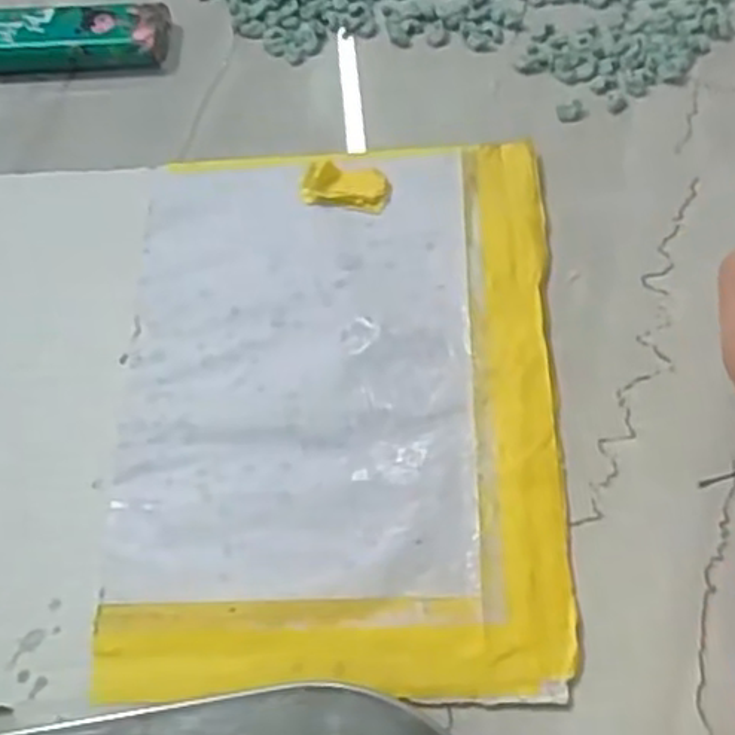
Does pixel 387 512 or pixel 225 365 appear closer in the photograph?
pixel 387 512

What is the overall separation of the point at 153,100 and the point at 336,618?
177 millimetres

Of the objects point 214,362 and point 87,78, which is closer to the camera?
point 214,362

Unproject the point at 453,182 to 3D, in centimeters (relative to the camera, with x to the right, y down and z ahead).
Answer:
(2.4, -5.2, 26.7)

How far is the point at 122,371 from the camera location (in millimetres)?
247

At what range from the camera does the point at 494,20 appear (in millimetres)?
301

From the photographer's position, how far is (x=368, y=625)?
209 millimetres

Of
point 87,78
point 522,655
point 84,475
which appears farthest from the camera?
point 87,78

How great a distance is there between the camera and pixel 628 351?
0.241 metres

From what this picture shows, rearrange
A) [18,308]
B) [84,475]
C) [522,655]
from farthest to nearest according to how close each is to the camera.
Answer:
[18,308], [84,475], [522,655]

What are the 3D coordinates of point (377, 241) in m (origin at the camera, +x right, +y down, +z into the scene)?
(0.003, -0.034, 0.259)

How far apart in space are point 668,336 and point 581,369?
25 mm

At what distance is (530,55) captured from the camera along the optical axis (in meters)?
0.291

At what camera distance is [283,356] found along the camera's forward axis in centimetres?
24.3

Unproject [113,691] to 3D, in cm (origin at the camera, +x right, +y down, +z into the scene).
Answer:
(-5.6, 7.1, 20.8)

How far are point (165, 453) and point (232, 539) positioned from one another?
0.029 metres

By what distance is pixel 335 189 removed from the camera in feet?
0.871

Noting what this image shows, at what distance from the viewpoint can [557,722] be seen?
0.198 m

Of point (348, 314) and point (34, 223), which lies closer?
point (348, 314)

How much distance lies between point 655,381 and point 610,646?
0.068 meters

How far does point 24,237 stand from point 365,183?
99 mm

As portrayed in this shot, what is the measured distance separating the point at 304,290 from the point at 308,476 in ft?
0.173

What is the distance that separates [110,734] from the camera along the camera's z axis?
18.6 cm
